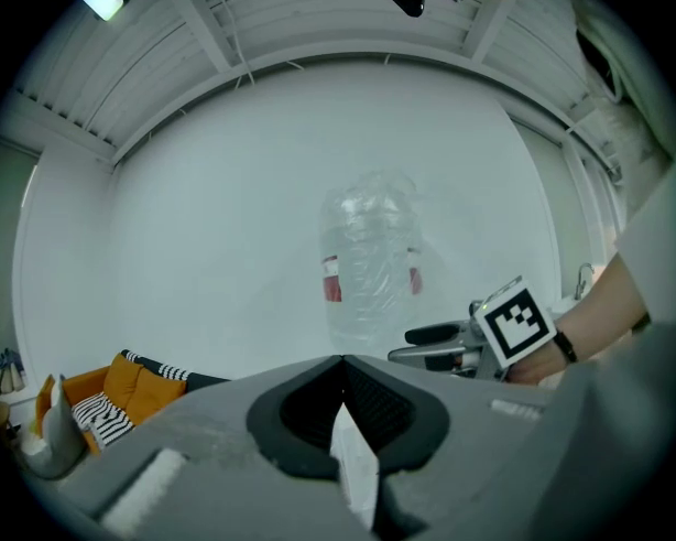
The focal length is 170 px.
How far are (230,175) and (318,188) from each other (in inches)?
19.26

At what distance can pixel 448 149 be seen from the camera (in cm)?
64.7

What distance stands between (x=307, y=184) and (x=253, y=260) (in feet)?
1.331

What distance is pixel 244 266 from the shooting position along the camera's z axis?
66.6 cm

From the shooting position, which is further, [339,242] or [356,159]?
[356,159]

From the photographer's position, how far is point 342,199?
331mm

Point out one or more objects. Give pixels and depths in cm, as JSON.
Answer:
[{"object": "bottle", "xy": [368, 261], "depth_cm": 32.8}]

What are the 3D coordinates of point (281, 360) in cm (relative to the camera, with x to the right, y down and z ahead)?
(-24.2, 39.0, 64.2)

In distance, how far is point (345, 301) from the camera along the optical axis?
0.351 m

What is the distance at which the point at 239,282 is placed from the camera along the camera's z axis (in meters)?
0.664

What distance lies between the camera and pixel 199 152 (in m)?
0.713

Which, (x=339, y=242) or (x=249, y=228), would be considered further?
(x=249, y=228)

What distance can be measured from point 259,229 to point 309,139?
0.509 meters

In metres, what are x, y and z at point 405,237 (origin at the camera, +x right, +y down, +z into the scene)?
(0.145, -0.071, 0.338)

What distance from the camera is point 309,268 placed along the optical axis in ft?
2.142

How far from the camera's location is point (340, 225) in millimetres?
335

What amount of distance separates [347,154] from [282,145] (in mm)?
332

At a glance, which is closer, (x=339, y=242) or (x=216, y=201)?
(x=339, y=242)
